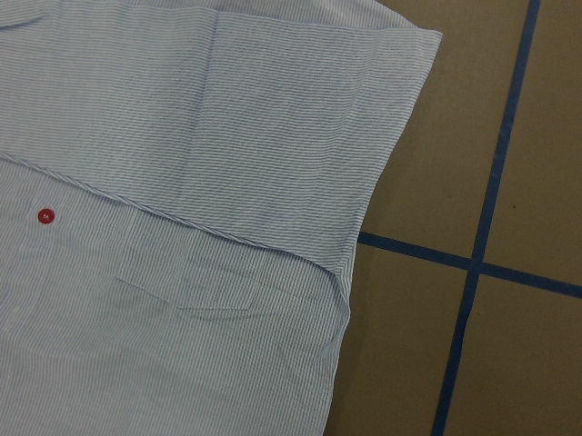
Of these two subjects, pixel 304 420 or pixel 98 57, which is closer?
pixel 304 420

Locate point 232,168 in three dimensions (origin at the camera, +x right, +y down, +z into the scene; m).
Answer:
(-0.050, -0.040, 0.351)

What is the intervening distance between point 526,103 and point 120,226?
0.358m

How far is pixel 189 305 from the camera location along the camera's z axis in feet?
1.110

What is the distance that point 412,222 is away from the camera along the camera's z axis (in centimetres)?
35.2

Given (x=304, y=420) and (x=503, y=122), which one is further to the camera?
(x=503, y=122)

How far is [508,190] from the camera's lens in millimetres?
354

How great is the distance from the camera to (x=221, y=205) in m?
0.346

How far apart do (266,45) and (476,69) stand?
182 mm

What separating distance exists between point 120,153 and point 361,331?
0.819 ft

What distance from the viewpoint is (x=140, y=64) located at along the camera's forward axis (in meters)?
0.361

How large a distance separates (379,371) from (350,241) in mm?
109

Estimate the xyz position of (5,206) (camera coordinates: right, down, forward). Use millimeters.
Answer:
(-238, -8, 348)

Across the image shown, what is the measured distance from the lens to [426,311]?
1.137 ft

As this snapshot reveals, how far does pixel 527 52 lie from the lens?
364mm

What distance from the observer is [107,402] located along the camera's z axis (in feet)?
1.102

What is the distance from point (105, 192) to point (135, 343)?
12.7 centimetres

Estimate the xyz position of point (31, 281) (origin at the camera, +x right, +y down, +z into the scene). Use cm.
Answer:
(-21.4, 5.3, 34.5)

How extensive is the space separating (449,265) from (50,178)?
340 millimetres

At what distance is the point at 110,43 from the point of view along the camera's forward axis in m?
0.361
